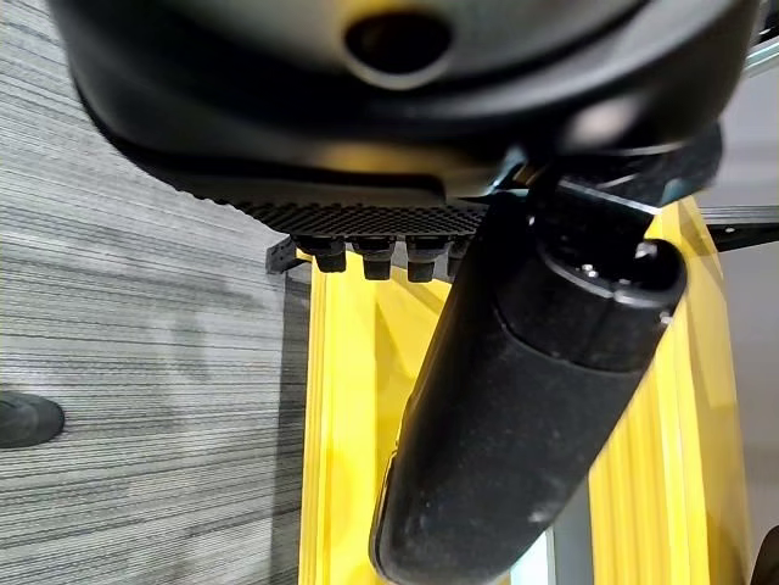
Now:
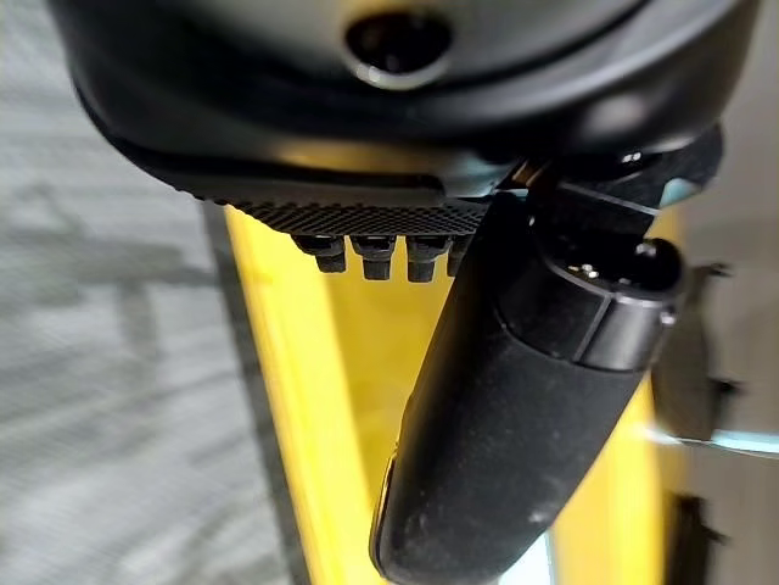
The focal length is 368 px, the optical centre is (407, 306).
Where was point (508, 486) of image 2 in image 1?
on the gripper
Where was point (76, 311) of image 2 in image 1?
[142, 440]
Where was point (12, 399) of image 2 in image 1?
[60, 520]
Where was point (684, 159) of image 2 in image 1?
on the gripper
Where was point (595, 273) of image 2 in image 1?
on the gripper
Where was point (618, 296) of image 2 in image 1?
on the gripper
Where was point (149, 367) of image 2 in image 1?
[184, 504]
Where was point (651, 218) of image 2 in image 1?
on the gripper
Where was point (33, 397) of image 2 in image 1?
[77, 521]
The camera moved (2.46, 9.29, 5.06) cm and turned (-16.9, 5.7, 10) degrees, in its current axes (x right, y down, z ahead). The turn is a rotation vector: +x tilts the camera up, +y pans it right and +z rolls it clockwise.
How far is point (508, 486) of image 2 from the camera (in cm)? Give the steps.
Same point in image 1: it moves with the camera, so can't triangulate
Estimated depth ≈ 7.2 cm
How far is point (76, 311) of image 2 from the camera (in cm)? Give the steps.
Same point in image 1: (142, 440)
Lens distortion: small
With the camera's turn undone = (142, 440) rotated by (16.9, -5.7, -10) degrees = (125, 378)
Disparity in y = 378 - 311 = 67 px
Pixels from centre = 378 - 306 = 72 px
Depth = (focal length × move down - pixels from centre × move ahead) / disparity = (368 × 9.29 - 72 × 5.06) / 67 = (3418.72 - 364.32) / 67 = 3054.4 / 67 = 45.6 cm
